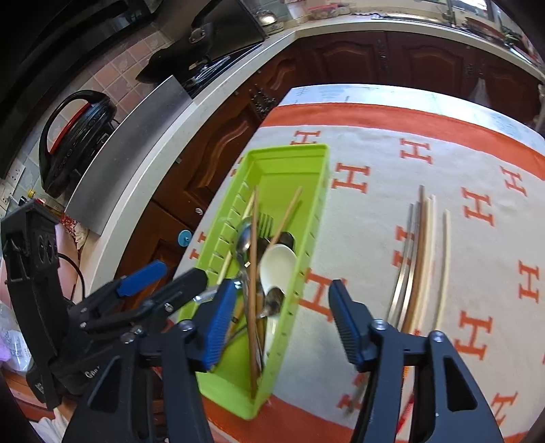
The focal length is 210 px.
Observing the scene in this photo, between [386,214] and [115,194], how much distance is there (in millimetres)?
434

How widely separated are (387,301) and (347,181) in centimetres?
15.3

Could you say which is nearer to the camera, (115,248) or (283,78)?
(115,248)

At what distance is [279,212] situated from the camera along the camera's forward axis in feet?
0.869

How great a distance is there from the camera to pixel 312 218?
191 millimetres

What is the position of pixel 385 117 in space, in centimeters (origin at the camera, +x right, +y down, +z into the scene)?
(17.2, -19.3, 27.6)

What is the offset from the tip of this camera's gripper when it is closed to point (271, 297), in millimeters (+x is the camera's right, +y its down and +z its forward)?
(-10, 22, 58)

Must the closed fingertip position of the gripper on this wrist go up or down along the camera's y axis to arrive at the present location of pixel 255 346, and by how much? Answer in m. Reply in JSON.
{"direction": "down", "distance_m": 0.070}

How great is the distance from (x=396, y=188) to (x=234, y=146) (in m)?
0.407

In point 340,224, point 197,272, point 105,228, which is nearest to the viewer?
point 197,272

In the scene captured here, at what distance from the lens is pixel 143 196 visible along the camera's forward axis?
0.970ft

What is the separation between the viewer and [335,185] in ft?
0.831

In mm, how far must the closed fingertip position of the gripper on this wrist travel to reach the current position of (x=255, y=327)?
80

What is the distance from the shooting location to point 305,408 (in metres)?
0.151

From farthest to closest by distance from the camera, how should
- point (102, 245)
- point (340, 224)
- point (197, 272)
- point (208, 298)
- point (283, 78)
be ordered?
point (283, 78)
point (102, 245)
point (340, 224)
point (208, 298)
point (197, 272)

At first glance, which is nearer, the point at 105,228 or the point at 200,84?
the point at 105,228

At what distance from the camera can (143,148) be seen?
0.317 metres

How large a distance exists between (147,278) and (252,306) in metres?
0.111

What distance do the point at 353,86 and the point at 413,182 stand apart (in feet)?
0.974

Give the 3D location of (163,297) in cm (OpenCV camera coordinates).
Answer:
(-7.4, 4.0, 11.2)

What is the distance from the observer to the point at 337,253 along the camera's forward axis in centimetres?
21.5

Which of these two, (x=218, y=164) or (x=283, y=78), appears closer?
(x=218, y=164)

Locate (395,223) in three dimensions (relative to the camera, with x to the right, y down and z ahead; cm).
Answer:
(12.4, -1.1, 20.3)

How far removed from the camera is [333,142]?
0.289 m

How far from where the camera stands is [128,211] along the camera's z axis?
27.4 centimetres

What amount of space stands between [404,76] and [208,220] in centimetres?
87.1

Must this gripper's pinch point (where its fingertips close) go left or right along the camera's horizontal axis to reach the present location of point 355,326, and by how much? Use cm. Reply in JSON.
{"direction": "right", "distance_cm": 3.0}
